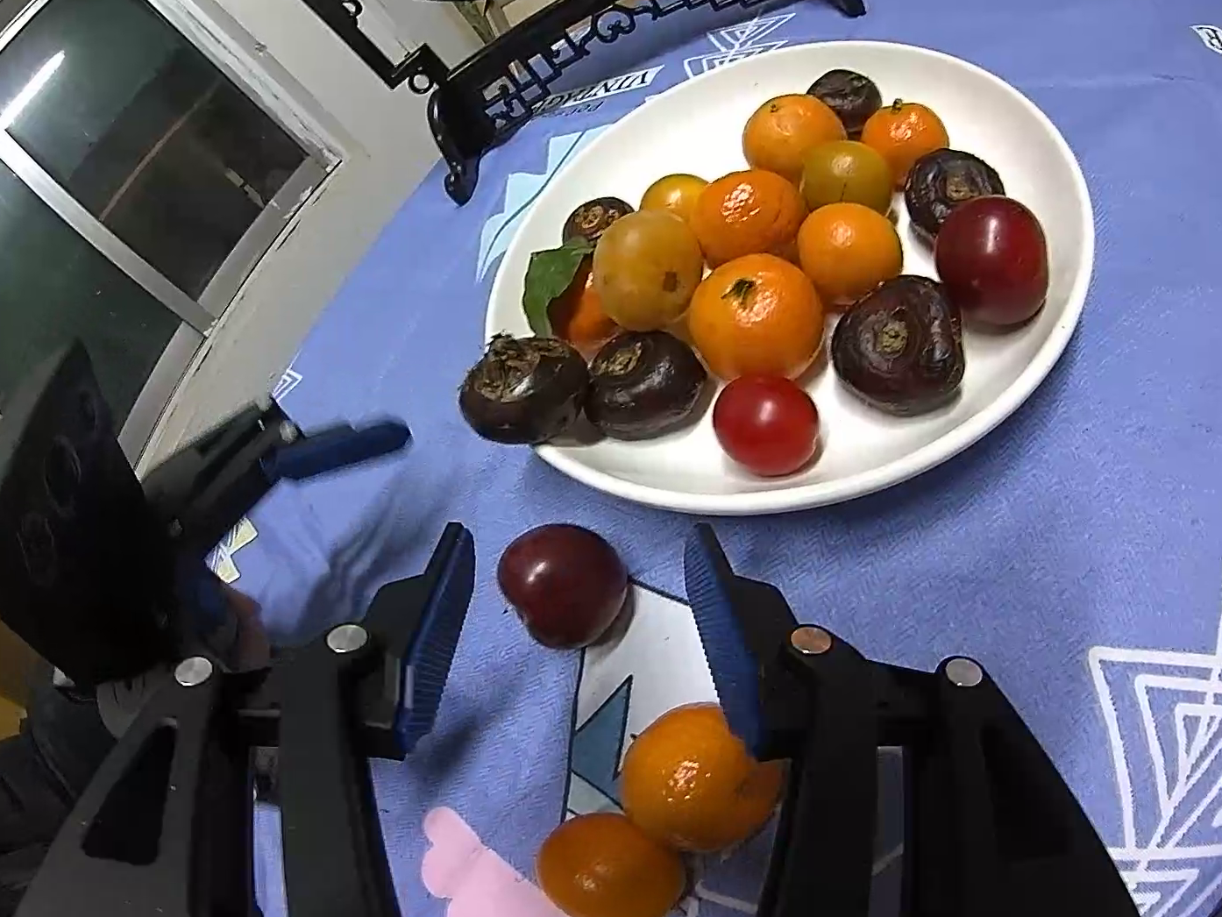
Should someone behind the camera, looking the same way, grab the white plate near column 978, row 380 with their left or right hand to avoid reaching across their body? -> Right
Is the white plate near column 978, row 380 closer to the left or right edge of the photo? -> Right
